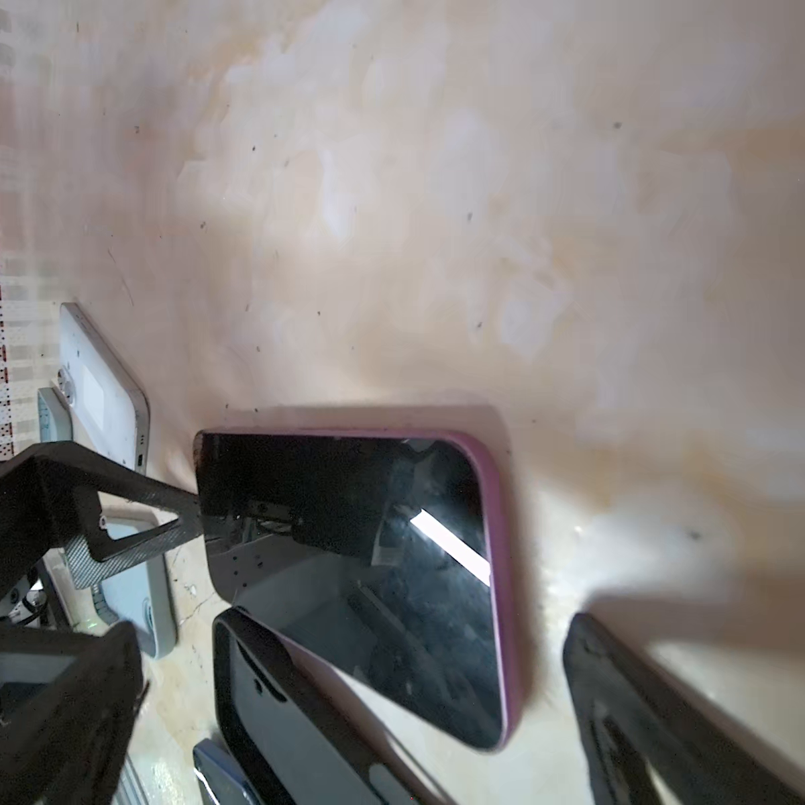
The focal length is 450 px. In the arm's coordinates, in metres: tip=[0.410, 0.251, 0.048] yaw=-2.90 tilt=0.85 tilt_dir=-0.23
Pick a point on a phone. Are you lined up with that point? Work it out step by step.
Phone: pixel (390, 579)
Where the gripper would land if lowered straight down: (419, 597)
Offset right in the picture ~ -0.010 m
Offset up in the picture ~ 0.001 m
Picture right, in the arm's axes = (cos(yaw), sin(yaw)) = (cos(-2.90), sin(-2.90)) = (-0.971, -0.239)
Picture up, in the arm's axes = (-sin(yaw), cos(yaw)) = (0.239, -0.971)
Move = offset right * picture right + offset up * picture up = -0.010 * (-0.971, -0.239) + 0.001 * (0.239, -0.971) = (0.010, 0.001) m
Target = tip + move = (0.410, 0.251) + (0.010, 0.001) = (0.420, 0.252) m
Distance to move = sqrt(0.010**2 + 0.001**2) = 0.010 m
Lined up (within 0.02 m)? 0.010 < 0.02, so yes
